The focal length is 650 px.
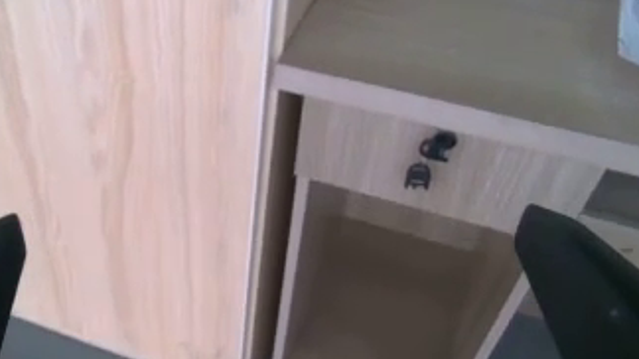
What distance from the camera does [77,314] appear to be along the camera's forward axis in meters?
1.00

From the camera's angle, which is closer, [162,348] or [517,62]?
[517,62]

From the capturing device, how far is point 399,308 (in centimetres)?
112.9

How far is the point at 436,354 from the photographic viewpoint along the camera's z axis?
3.538 feet

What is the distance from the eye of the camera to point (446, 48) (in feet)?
2.32

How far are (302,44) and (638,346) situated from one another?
1.974ft

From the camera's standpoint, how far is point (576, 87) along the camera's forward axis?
684 mm

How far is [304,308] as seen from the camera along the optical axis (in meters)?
1.07

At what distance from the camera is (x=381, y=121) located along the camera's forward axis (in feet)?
2.20

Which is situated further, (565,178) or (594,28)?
(594,28)

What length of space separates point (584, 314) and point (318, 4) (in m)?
0.66

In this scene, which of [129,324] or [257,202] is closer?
[257,202]

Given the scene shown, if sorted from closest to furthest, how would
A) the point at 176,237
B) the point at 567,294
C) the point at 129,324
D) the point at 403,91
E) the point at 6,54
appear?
the point at 567,294, the point at 403,91, the point at 6,54, the point at 176,237, the point at 129,324

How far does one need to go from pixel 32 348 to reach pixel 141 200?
1.611 feet

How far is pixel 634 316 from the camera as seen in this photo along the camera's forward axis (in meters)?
0.11

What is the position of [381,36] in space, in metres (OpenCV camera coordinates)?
(0.058, -0.142, 0.708)

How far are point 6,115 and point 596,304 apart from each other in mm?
784

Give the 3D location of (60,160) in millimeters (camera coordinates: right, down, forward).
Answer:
(-326, -25, 787)

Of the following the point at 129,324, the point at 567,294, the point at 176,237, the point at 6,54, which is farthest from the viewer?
the point at 129,324

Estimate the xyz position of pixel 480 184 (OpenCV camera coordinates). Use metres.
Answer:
(0.156, 0.008, 0.699)

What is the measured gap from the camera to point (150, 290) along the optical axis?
2.983ft

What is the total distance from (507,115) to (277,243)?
13.89 inches
